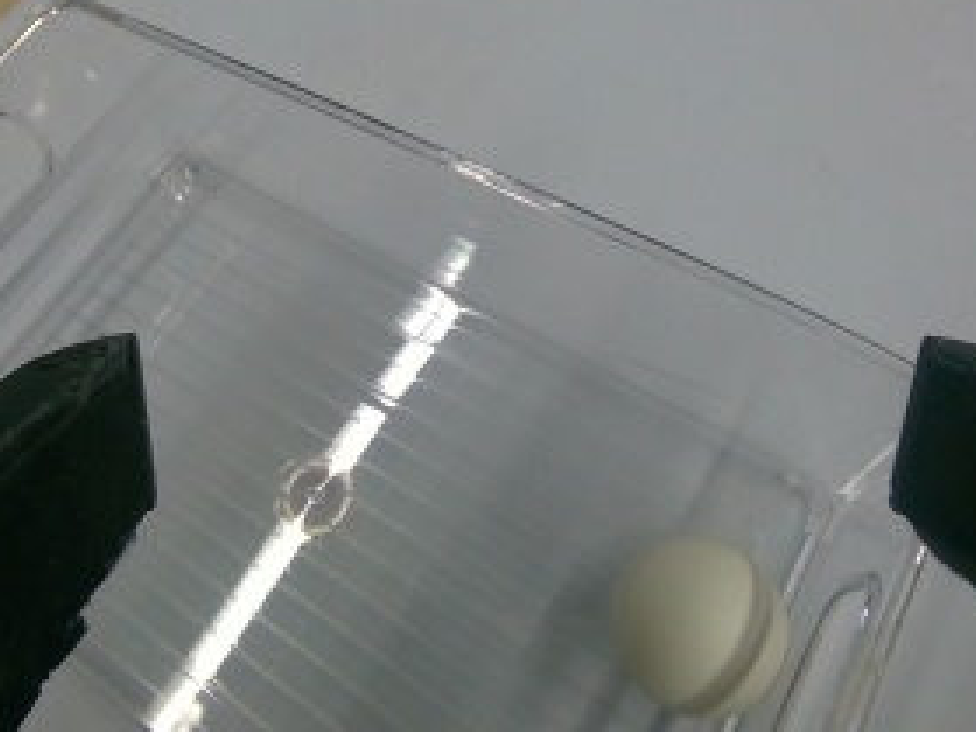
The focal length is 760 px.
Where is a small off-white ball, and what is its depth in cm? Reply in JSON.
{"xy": [697, 625], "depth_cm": 16.7}
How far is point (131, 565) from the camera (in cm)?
22.4
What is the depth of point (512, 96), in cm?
28.2
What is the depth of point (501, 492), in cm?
22.0
